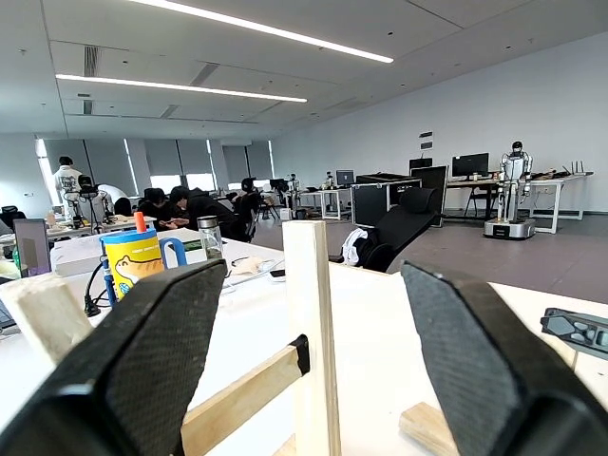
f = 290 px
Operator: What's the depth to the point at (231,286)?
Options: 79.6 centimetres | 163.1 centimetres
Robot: 79.6 centimetres
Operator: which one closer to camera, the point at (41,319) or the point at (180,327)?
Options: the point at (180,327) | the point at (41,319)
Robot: the point at (180,327)
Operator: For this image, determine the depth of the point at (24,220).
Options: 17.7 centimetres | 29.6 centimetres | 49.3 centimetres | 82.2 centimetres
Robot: 82.2 centimetres
